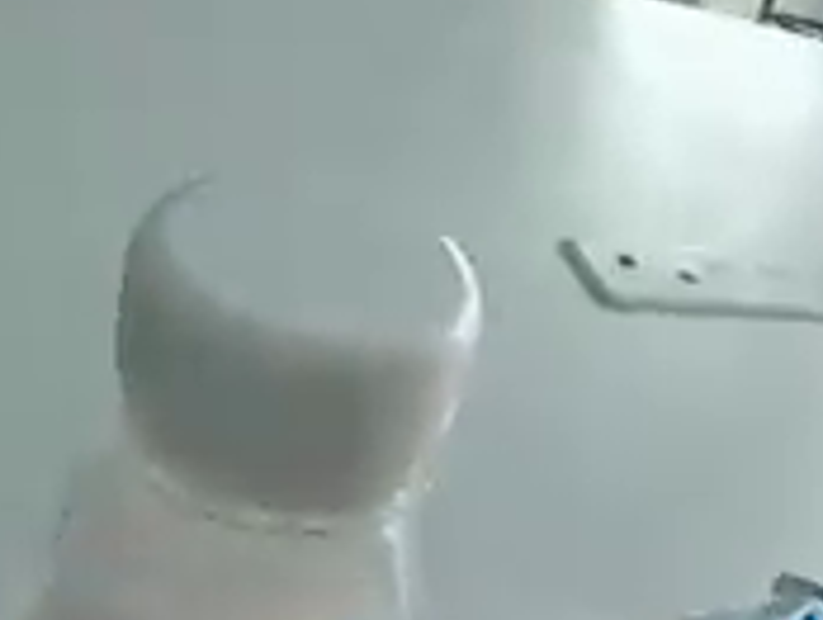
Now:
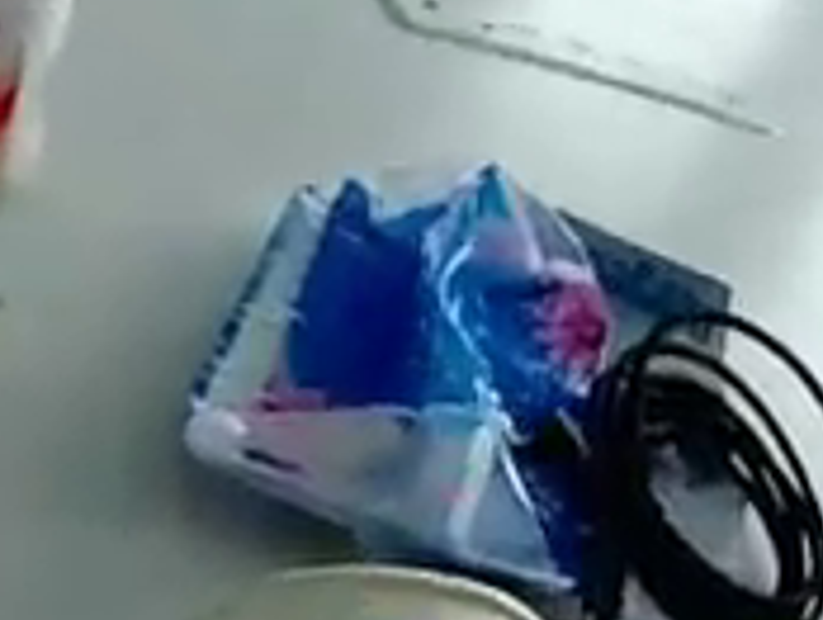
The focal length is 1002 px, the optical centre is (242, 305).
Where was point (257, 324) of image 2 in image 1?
out of view
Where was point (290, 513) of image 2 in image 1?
out of view
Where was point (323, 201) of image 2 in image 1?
out of view
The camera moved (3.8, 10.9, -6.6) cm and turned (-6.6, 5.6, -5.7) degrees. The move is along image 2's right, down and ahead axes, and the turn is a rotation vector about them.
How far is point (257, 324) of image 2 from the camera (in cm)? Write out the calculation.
Same point in image 1: out of view, so can't triangulate
Depth by eye: about 26.0 cm
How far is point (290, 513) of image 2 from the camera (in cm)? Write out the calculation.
Same point in image 1: out of view, so can't triangulate
Depth by eye: about 24.7 cm
